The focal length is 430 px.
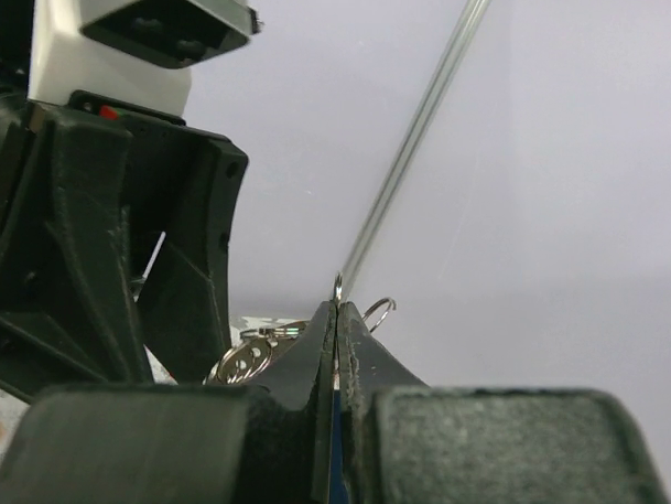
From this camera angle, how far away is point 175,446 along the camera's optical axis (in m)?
0.031

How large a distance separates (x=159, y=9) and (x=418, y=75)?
87.8 centimetres

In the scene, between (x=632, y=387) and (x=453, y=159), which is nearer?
(x=632, y=387)

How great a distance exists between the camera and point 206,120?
74.8cm

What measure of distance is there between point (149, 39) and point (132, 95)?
0.96 inches

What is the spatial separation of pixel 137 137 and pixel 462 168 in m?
0.810

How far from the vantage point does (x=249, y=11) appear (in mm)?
156

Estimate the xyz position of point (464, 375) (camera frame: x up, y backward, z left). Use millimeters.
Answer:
(-233, -806, -243)

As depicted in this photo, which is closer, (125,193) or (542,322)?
(125,193)

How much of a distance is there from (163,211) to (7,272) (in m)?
0.064

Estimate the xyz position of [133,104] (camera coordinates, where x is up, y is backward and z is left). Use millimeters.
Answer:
(57, -167, 78)

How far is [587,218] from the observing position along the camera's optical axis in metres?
0.681

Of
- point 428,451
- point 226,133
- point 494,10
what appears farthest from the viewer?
point 494,10

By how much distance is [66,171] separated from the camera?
0.128m

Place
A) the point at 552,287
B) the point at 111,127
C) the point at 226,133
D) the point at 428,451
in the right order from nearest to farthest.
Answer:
the point at 428,451 < the point at 111,127 < the point at 552,287 < the point at 226,133

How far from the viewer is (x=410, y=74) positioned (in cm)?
91.4

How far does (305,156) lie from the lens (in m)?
0.879

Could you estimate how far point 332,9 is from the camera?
765mm

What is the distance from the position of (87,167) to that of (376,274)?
91.9 cm

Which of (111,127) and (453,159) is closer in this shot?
(111,127)

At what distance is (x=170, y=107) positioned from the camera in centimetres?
18.0

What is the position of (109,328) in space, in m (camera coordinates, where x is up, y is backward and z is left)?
(-0.024, -0.138, 0.073)

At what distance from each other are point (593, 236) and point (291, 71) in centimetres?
58.3
